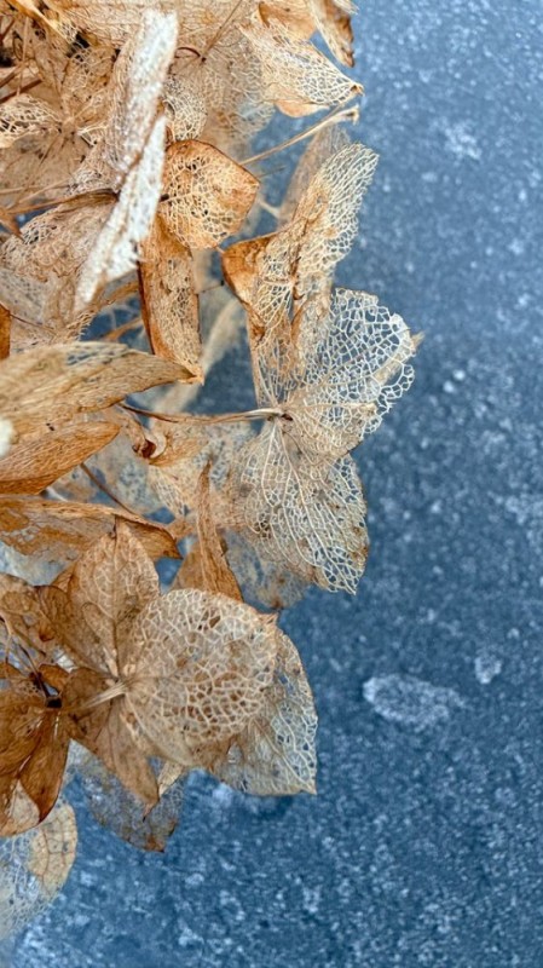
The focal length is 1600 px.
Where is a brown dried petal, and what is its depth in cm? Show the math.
Pixel: (204, 194)
Opposite edges: (190, 142), (217, 245)
Span in the image = sqrt((217 - 190)^2 + (245 - 142)^2) = 106 px
Actual span: about 1.2 cm
Distance = focal length * actual span / span in the image = 1600 * 1.2 / 106 = 18.1 cm
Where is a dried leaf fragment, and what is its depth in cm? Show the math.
Pixel: (171, 299)
Opposite edges: (156, 218), (194, 380)
Span in the image = sqrt((194 - 156)^2 + (380 - 218)^2) = 166 px
Actual span: about 1.9 cm
Distance = focal length * actual span / span in the image = 1600 * 1.9 / 166 = 18.3 cm
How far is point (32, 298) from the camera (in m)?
0.22
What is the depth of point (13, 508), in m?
0.18
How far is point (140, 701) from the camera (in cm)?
17.8
